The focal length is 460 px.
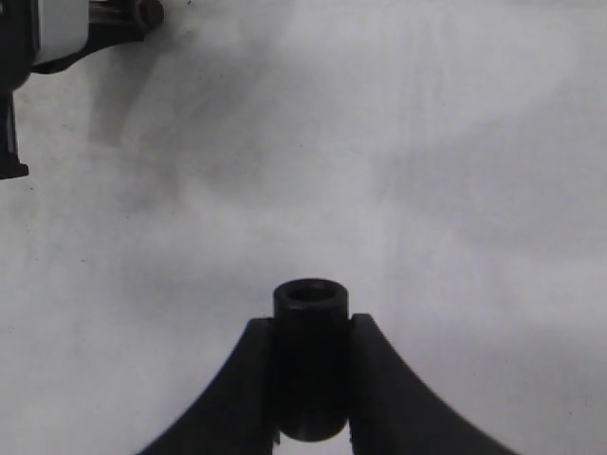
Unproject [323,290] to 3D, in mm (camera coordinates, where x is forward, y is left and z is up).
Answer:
(114, -4, -20)

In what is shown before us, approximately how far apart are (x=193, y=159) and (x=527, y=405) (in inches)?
8.16

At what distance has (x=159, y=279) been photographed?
26.1 cm

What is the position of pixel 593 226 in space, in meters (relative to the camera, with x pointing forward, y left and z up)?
(0.213, -0.129, -0.008)

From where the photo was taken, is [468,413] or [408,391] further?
[468,413]

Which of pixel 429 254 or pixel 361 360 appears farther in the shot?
pixel 429 254

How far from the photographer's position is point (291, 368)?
0.338ft

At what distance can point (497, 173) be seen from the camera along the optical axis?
22.4 centimetres

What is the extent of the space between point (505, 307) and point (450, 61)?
121 millimetres

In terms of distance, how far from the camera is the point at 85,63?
0.886 feet

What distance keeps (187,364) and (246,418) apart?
197 mm

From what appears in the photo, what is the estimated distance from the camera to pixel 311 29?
244mm

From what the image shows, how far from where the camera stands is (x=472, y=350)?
223 mm

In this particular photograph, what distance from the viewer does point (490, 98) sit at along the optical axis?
224 millimetres

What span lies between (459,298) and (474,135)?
7.9 centimetres

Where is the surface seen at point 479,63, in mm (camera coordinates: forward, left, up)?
(224, -82, 69)

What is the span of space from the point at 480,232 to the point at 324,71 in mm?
113

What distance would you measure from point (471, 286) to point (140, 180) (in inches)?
7.30

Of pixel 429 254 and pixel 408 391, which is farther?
pixel 429 254

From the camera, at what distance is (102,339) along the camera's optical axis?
0.267 m

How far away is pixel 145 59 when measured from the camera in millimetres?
263
